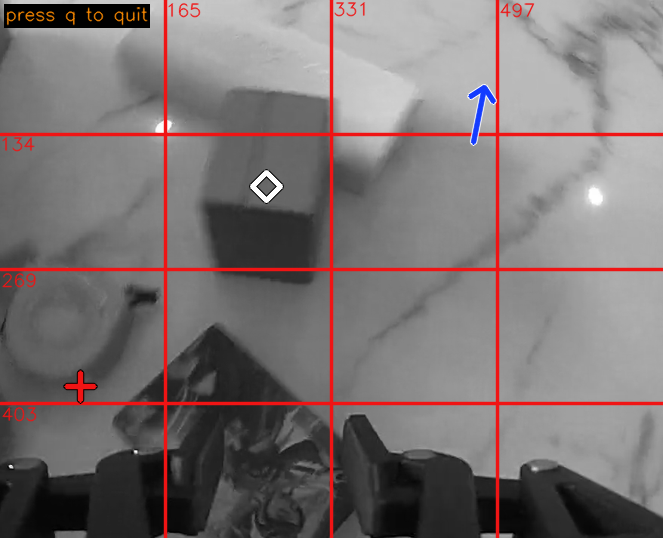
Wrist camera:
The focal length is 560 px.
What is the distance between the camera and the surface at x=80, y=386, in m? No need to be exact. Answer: Maybe 0.22 m.
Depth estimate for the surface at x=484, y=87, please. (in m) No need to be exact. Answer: The depth is 0.32 m.
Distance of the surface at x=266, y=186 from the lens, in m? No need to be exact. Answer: I'd estimate 0.20 m.
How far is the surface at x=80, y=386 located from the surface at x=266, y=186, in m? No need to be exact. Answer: ~0.12 m
